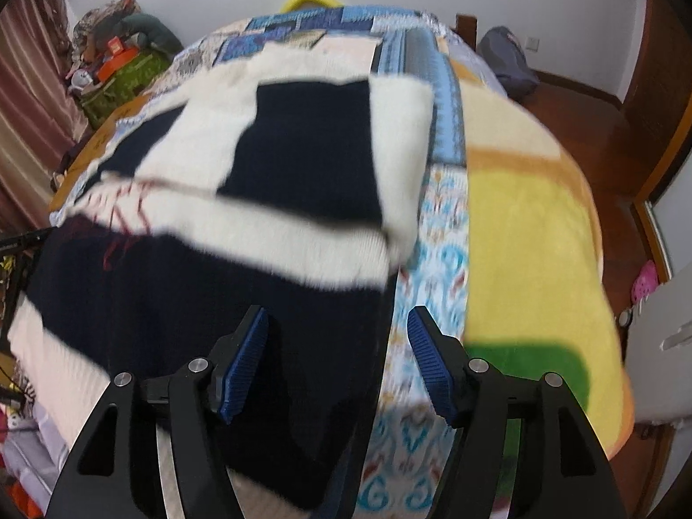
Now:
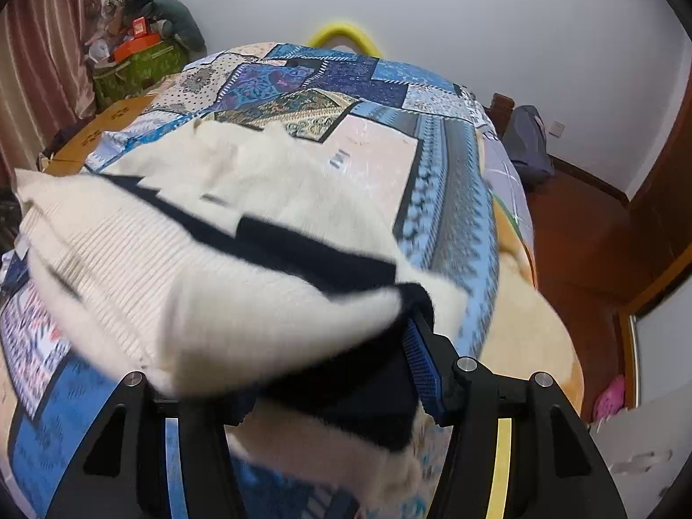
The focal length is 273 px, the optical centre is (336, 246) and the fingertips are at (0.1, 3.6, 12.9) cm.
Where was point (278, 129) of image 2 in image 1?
[274, 46]
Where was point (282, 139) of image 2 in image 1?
[278, 49]
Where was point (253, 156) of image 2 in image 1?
[259, 63]
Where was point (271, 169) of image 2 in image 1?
[275, 64]
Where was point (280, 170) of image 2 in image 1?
[281, 63]
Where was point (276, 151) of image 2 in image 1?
[276, 55]
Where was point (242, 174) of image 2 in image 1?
[253, 73]
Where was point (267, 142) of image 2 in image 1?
[268, 53]
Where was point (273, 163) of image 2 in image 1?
[275, 61]
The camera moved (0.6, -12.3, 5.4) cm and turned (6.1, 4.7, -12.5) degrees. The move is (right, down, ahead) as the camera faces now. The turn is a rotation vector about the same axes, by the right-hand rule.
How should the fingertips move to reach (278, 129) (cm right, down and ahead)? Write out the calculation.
In image 1: (274, 46)
Lens distortion: too large to triangulate
Depth by eye ≈ 22.7 cm
Right of the camera ≈ -5.3 cm
Down from the camera ≈ -10.5 cm
From the fingertips = (right, down, depth) - fingertips = (-5.3, -10.5, 22.7) - (0.1, 3.6, 12.9) = (-5.4, -14.1, 9.8) cm
Is that point where the fingertips would close? no
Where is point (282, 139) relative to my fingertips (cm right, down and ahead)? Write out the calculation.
In image 1: (278, 49)
Lens distortion: too large to triangulate
Depth by eye ≈ 22.0 cm
Right of the camera ≈ -4.7 cm
Down from the camera ≈ -9.2 cm
From the fingertips = (right, down, depth) - fingertips = (-4.7, -9.2, 22.0) - (0.1, 3.6, 12.9) = (-4.8, -12.8, 9.1) cm
Is that point where the fingertips would close? no
